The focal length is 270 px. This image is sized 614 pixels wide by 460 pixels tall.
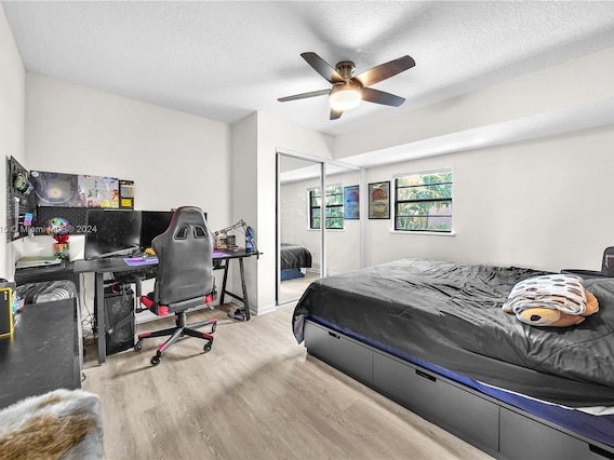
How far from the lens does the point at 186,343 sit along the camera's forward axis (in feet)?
8.76

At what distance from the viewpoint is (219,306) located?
3.85 meters

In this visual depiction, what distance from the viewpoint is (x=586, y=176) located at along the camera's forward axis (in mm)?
2934

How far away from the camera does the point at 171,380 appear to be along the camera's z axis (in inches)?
82.5

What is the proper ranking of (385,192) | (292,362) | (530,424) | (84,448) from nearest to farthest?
1. (84,448)
2. (530,424)
3. (292,362)
4. (385,192)

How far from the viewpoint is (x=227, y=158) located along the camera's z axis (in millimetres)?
3981

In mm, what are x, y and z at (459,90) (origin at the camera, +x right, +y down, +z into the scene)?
(1616, -1479, 2896)

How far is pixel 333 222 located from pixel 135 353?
3.67 m

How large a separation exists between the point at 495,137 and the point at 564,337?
2654 mm

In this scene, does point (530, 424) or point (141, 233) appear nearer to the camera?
point (530, 424)

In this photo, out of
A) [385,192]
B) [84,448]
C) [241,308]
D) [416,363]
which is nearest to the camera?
[84,448]

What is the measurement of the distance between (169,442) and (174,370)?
75 centimetres

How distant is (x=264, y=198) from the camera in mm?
3584

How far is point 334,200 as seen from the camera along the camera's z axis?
5.17 metres

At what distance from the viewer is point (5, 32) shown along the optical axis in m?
1.87

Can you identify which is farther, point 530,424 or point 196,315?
point 196,315

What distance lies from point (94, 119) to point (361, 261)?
4.30 metres

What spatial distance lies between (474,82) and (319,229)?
2783 millimetres

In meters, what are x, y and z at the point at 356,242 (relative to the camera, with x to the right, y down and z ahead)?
(0.92, 0.23, 5.09)

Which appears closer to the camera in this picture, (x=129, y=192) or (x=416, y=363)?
(x=416, y=363)

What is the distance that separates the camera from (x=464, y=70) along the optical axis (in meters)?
2.53

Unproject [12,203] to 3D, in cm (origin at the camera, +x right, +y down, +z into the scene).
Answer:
(-210, -19, 193)

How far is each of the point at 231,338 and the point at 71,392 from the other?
2245 millimetres
